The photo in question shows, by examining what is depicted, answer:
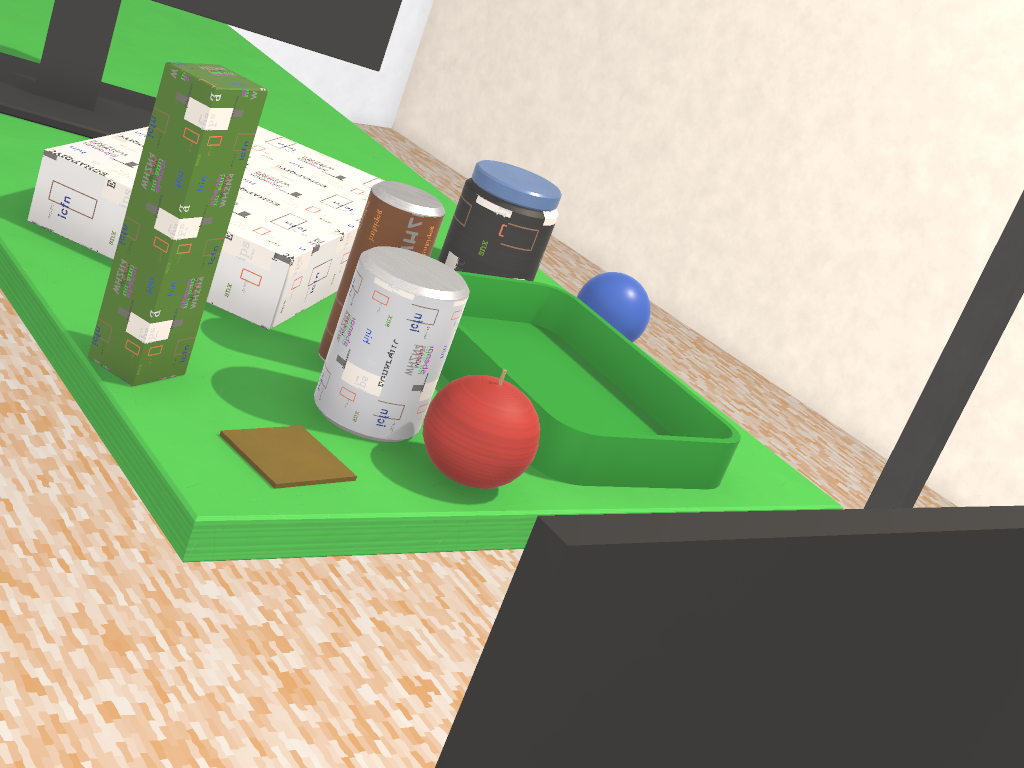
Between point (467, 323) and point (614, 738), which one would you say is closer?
point (614, 738)

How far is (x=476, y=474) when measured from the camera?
89.3cm

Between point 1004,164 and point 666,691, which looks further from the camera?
point 1004,164

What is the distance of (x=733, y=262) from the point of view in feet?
14.075

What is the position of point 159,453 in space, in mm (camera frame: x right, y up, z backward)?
(-201, -40, -822)

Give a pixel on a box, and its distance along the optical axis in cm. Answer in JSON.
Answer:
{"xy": [176, 221], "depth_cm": 84.6}

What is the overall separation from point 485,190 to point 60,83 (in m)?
0.409

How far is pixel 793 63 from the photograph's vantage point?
413.3 cm

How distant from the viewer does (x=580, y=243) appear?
472.7 centimetres

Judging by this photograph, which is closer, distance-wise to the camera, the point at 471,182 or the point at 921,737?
the point at 921,737

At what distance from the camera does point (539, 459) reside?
98.1 centimetres

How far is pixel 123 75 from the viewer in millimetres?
1526

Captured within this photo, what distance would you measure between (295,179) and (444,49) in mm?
4123

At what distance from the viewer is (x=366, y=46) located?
138.6 centimetres

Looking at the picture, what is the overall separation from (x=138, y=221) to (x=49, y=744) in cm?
114.4

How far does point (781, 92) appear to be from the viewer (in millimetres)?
4163

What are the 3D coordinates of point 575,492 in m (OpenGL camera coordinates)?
(0.043, -0.073, -0.972)

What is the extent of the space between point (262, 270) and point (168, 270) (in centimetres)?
17.1

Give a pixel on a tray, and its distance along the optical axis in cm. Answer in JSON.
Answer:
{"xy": [589, 390], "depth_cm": 114.9}
